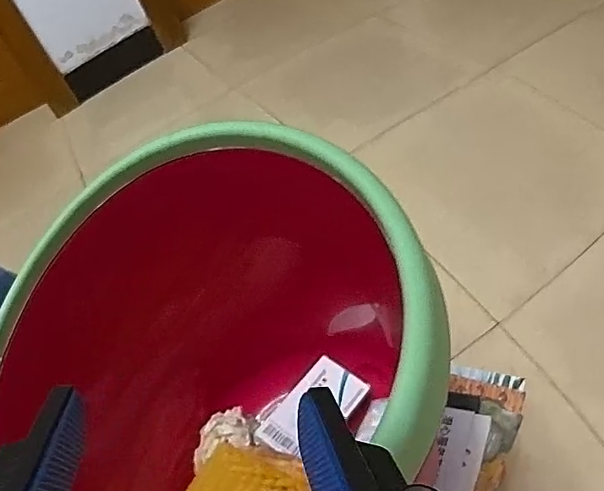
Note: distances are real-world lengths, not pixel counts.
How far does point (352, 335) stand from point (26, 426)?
244 mm

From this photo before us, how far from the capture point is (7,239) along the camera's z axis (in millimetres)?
1269

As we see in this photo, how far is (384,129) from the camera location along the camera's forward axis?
113.0 centimetres

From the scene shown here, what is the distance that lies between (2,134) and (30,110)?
14.6cm

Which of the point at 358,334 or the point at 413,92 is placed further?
the point at 413,92

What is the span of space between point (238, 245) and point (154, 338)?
9.4cm

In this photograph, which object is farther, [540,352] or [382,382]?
[540,352]

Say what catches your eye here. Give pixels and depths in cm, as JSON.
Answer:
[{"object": "red bin", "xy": [208, 295], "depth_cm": 35.9}]

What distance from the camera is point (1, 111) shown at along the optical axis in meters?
1.75

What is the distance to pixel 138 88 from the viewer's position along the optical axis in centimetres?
160.9

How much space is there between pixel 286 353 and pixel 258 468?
110 mm

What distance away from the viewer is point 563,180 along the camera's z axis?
896mm

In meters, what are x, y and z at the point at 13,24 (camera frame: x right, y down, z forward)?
(-0.906, -0.741, 1.411)

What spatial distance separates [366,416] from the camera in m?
0.39

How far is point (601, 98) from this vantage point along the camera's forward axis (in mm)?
1012

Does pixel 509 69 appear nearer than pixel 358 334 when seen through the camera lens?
No

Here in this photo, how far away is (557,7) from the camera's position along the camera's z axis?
1.31 m

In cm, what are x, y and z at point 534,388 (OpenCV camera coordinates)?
(33.4, 19.3, 66.7)
